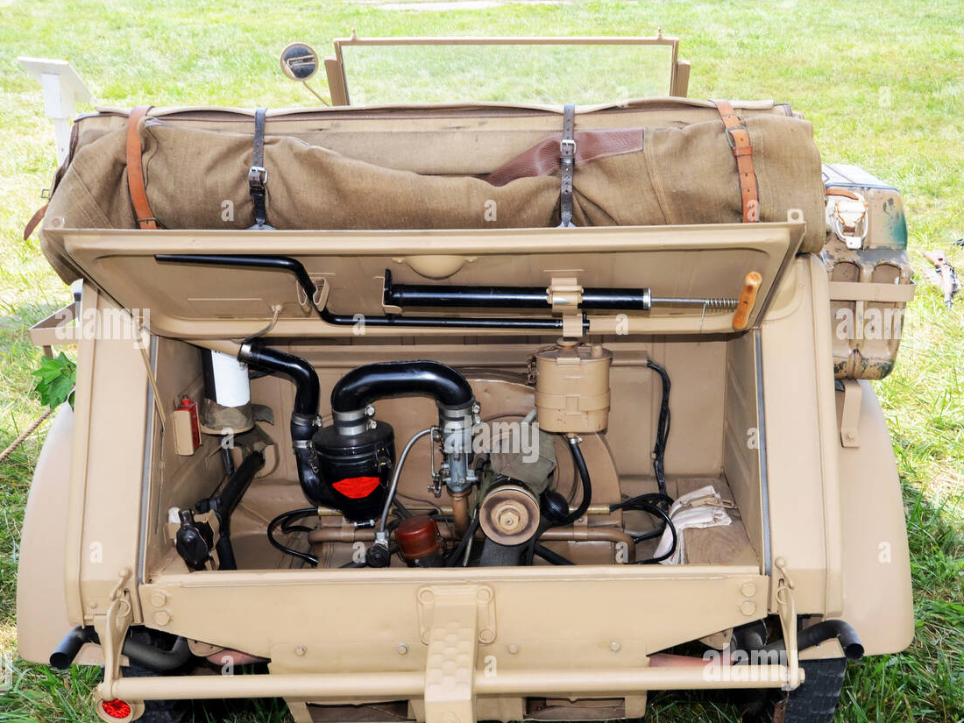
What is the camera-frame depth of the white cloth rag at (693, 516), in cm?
269.7
